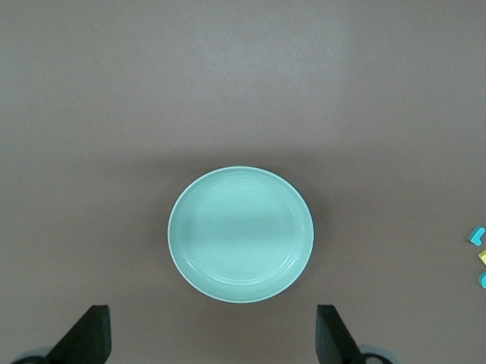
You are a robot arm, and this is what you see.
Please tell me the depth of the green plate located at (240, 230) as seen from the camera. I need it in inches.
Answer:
It's roughly 19.4 inches from the lens.
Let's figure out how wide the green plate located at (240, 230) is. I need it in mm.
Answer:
197 millimeters or so.
